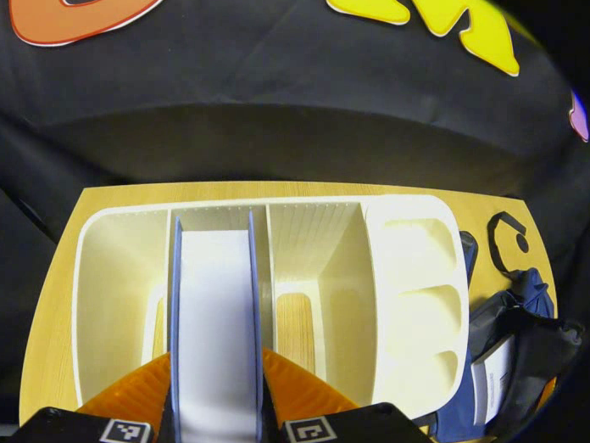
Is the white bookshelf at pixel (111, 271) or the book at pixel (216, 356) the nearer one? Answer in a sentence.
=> Weighing the white bookshelf at pixel (111, 271) against the book at pixel (216, 356) for camera distance, the nearer is the book.
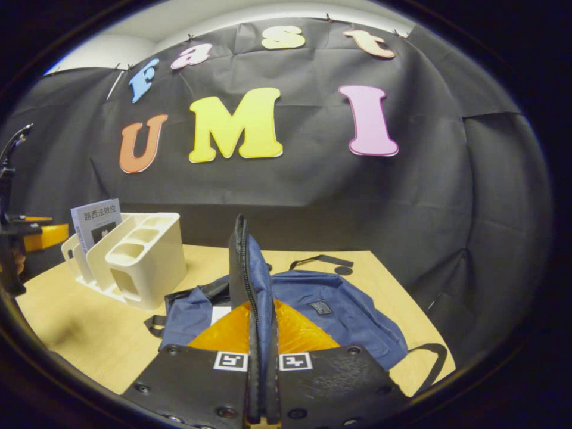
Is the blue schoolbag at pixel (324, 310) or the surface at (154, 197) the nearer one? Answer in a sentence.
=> Weighing the blue schoolbag at pixel (324, 310) against the surface at (154, 197) for camera distance, the nearer is the blue schoolbag at pixel (324, 310).
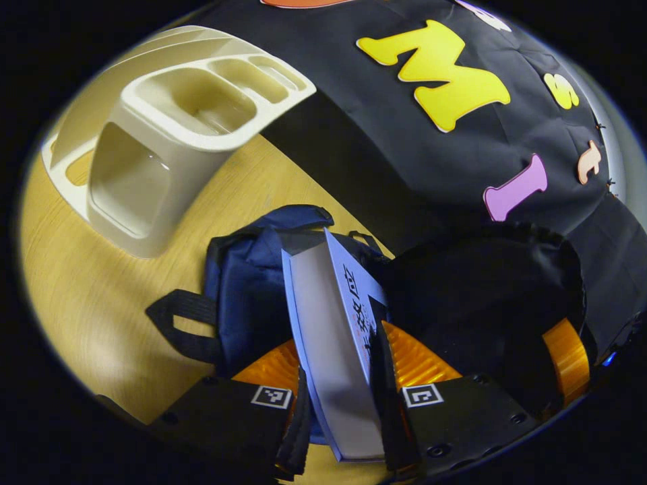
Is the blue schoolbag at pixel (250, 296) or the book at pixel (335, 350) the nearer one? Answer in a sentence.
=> Weighing the blue schoolbag at pixel (250, 296) against the book at pixel (335, 350) for camera distance, the nearer is the book.
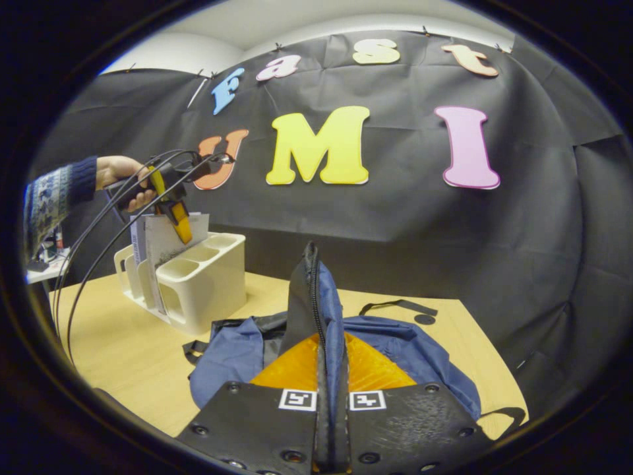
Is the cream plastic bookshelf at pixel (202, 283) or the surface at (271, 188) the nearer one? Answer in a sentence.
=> Weighing the cream plastic bookshelf at pixel (202, 283) against the surface at (271, 188) for camera distance, the nearer is the cream plastic bookshelf at pixel (202, 283).
